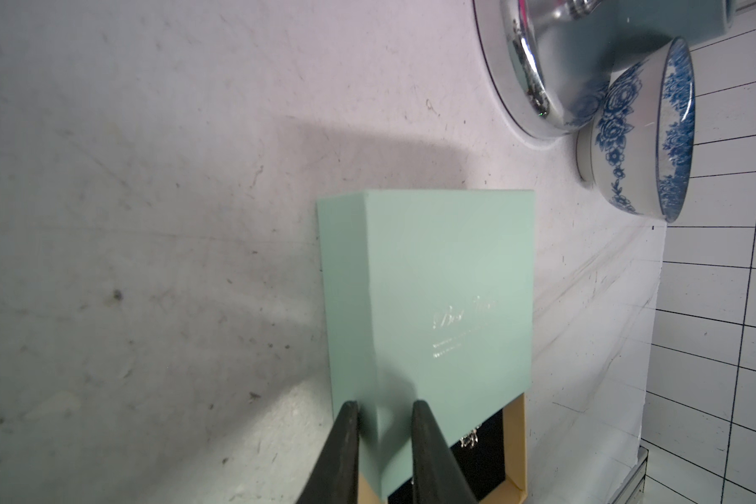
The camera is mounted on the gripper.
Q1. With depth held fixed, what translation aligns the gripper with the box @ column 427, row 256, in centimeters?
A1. 1.9 to the right, 4.5 up

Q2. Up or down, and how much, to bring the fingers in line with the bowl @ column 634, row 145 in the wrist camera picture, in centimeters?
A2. 6.2 up

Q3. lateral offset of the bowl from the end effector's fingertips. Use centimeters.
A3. 17.4 to the right

